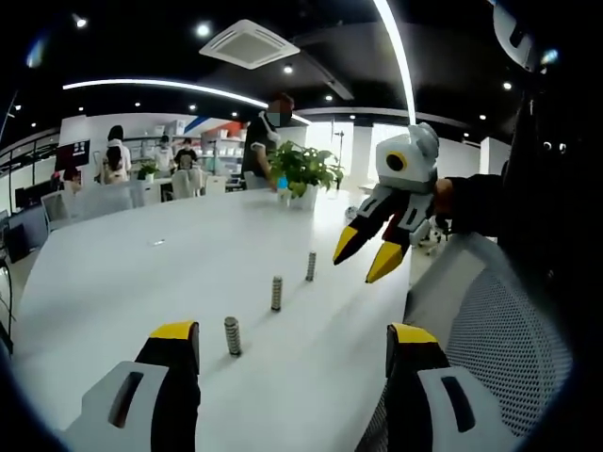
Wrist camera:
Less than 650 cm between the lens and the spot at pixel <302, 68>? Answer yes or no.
Yes.
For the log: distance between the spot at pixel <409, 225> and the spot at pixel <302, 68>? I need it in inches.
That's roughly 159.4 in.
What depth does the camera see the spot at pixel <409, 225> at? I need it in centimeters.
The spot at pixel <409, 225> sits about 19.9 cm away.
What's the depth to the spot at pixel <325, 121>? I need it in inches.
194.7 in or so.
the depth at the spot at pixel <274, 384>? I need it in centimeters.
About 16.4 cm.
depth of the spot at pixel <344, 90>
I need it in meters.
That's 3.494 m.
